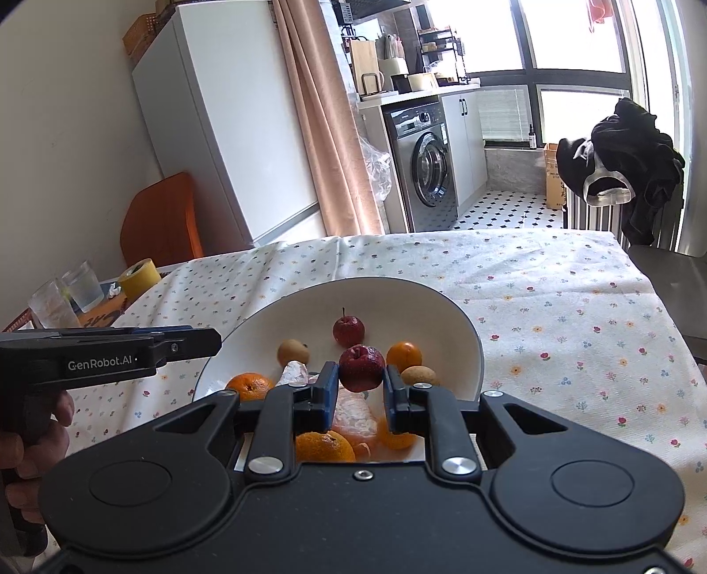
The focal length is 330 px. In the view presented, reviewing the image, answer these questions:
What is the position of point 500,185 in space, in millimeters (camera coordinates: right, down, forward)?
(1167, -903, 2533)

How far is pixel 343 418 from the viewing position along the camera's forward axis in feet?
0.64

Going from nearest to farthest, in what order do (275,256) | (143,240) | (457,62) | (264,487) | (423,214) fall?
(264,487)
(275,256)
(143,240)
(423,214)
(457,62)

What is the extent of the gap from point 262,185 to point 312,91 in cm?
40.6

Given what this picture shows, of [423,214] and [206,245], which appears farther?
[423,214]

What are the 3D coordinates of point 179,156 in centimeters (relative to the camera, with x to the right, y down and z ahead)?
(-69.3, -50.6, 102.7)

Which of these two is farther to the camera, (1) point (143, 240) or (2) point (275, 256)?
(1) point (143, 240)

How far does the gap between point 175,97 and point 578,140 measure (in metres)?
1.38

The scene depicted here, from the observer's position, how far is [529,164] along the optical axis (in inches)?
89.51

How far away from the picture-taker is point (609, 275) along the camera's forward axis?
27.2 cm

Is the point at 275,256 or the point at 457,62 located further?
the point at 457,62

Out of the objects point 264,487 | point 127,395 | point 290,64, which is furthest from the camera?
point 290,64

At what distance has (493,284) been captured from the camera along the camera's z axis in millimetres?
311

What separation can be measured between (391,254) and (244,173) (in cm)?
77.0

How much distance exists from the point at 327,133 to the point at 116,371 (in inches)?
46.26

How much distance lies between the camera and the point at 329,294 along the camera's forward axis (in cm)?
30.2

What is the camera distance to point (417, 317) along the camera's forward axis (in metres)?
0.26

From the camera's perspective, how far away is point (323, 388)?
10.2 centimetres

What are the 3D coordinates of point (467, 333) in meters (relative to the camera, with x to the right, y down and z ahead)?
(0.070, 0.028, 0.213)

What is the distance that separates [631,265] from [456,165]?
6.558ft

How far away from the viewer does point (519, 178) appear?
2.40 meters

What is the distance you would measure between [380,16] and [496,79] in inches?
43.65

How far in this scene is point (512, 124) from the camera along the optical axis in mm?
2264
